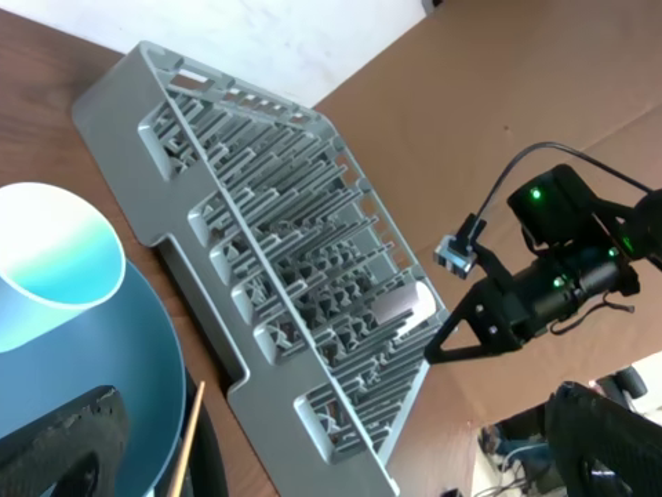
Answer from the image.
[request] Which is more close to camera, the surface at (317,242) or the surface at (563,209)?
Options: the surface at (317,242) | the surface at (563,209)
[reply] the surface at (563,209)
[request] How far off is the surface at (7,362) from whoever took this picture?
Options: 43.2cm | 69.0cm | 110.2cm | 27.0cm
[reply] 27.0cm
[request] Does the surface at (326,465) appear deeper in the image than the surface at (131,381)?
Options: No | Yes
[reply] Yes
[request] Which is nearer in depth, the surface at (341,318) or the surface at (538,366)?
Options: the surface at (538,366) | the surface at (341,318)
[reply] the surface at (341,318)
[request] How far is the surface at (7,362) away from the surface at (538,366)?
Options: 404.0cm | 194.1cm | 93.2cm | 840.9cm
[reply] 93.2cm
